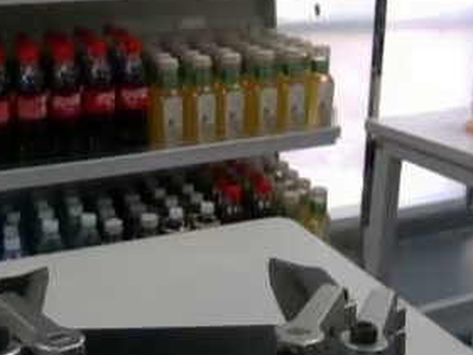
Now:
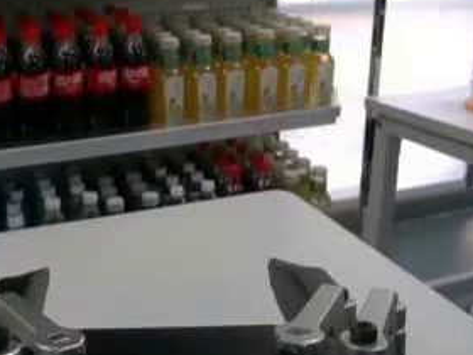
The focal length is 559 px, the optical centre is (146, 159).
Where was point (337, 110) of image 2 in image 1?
[336, 131]
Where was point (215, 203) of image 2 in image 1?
[214, 227]
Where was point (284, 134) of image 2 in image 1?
[284, 155]
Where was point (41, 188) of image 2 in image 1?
[39, 210]
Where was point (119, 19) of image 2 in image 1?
[118, 40]
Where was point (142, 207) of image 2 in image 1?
[141, 229]
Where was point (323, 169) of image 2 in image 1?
[323, 190]
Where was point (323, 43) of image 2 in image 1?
[322, 63]
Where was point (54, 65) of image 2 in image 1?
[53, 86]
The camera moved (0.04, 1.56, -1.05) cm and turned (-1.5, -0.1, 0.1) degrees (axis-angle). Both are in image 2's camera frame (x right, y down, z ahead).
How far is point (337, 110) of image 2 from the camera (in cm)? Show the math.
Match in image 1: (336, 131)
Lens distortion: small
Without the rotation = (336, 131) rotated by (1.5, 0.1, -0.1) degrees = (337, 116)
Parallax in y = 116 − 110 = 6 px, too small to triangulate
Depth by eye ≈ 133.2 cm
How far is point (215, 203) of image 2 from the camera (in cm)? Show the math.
Match in image 1: (214, 227)
Lens distortion: small
Without the rotation = (214, 227) rotated by (1.5, 0.1, -0.1) degrees = (215, 212)
Parallax in y = 212 − 203 = 9 px, too small to triangulate
Depth by eye ≈ 67.7 cm
